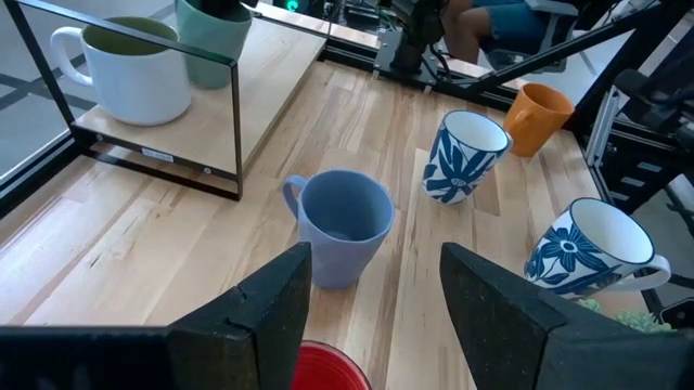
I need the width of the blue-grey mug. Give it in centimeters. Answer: The blue-grey mug is roughly 9.3 cm across.
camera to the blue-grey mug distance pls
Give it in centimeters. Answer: The z-distance from the camera to the blue-grey mug is 39.3 cm.
